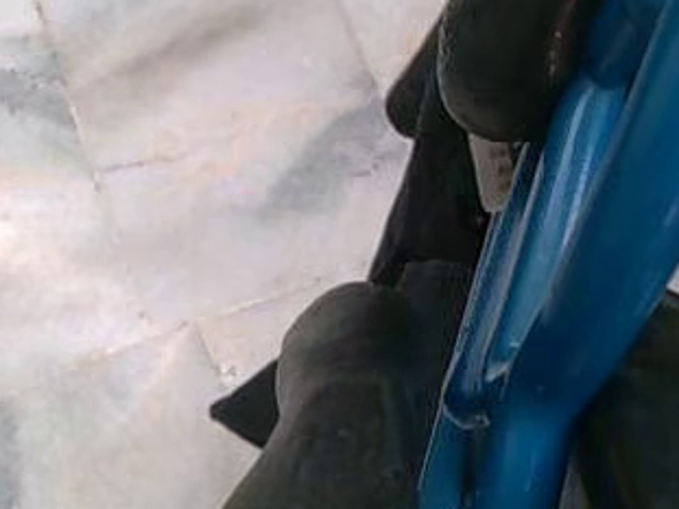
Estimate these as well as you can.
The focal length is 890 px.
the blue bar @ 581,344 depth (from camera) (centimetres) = 7
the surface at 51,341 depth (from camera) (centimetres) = 85
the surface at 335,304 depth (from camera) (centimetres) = 9
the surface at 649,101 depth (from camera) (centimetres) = 6
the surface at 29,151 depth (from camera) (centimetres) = 94
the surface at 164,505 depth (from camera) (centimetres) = 78
